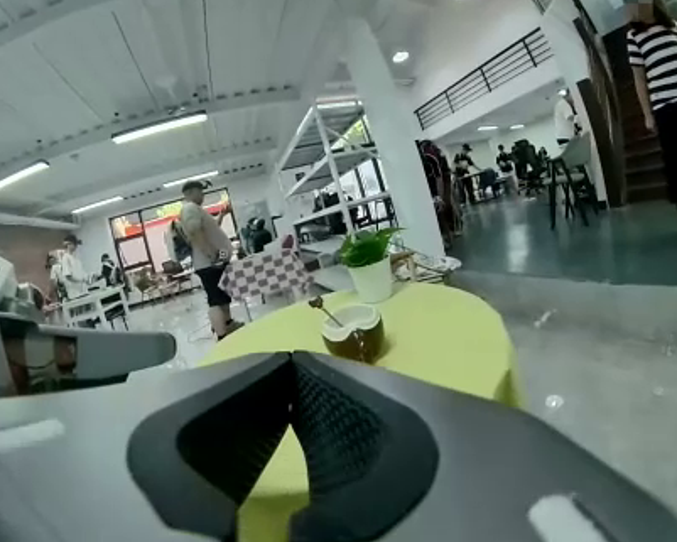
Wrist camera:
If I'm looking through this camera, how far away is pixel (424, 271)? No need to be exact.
around 139 centimetres
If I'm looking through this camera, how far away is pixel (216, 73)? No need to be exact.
around 201 centimetres
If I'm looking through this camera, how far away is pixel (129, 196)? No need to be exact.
around 377 centimetres
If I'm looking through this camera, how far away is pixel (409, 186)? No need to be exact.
around 190 centimetres
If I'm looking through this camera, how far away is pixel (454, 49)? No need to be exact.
around 455 centimetres
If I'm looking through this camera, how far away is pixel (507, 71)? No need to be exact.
around 400 centimetres
